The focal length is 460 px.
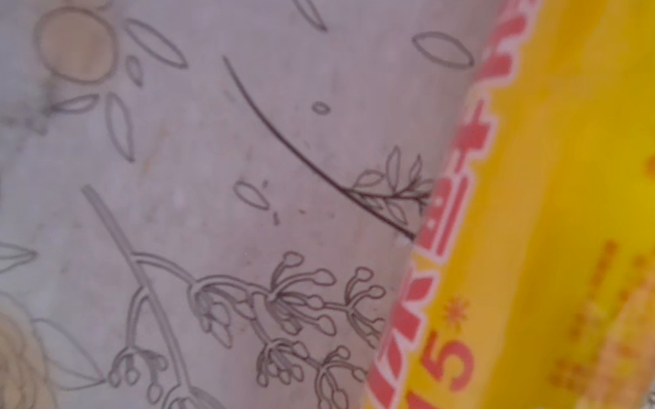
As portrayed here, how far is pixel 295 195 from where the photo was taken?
0.291 feet

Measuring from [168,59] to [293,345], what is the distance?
5.2cm

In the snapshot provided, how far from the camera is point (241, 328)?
0.091 metres

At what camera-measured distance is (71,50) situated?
0.293 ft

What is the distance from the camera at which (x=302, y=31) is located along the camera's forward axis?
8.7cm

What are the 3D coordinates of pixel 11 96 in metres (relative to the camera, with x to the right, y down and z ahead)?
(-0.052, -0.015, 0.090)

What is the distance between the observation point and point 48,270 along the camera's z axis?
0.092m

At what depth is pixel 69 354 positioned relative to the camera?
0.092 m

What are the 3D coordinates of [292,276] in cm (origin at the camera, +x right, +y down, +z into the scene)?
(-0.6, 1.4, 9.0)

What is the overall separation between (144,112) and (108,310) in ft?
0.115

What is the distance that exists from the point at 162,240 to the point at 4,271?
0.093 ft

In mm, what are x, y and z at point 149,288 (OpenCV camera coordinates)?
(-33, 16, 91)

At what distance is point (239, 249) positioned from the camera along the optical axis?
90 mm

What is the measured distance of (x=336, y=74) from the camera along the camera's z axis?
8.7 centimetres

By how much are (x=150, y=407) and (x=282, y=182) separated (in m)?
0.050

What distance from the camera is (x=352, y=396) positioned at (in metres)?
0.090

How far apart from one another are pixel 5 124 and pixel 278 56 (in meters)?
0.047
